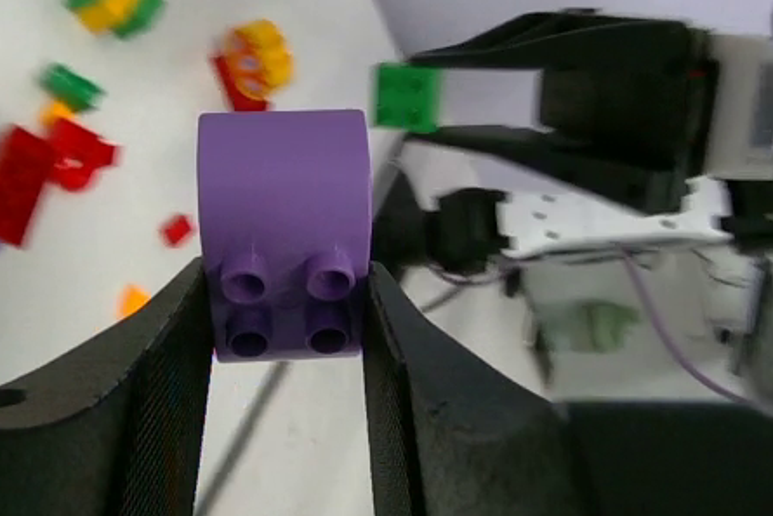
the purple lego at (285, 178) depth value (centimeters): 12.2
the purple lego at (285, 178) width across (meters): 0.031
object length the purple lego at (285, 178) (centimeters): 5.0
